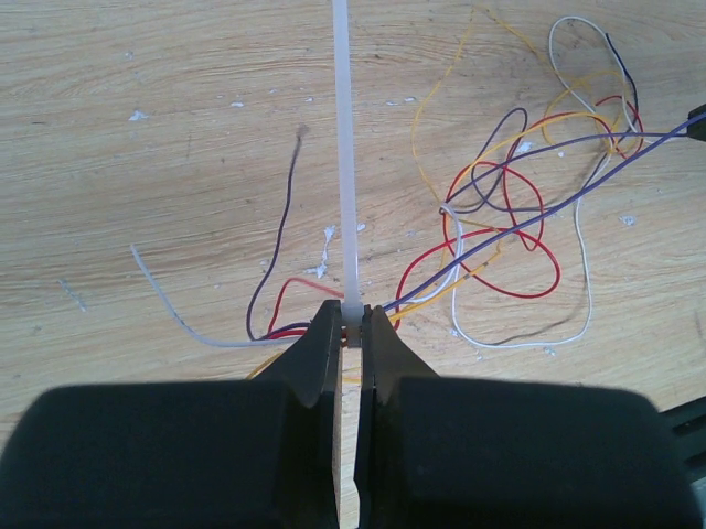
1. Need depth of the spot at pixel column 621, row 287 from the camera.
Estimated at 37.1 cm.
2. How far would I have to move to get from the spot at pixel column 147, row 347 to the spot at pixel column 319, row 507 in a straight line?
Just about 25.4 cm.
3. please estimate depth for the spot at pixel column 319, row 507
It's roughly 6.5 cm from the lens.
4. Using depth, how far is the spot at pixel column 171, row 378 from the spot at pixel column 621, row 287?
~36.7 cm
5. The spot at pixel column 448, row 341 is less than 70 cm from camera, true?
yes
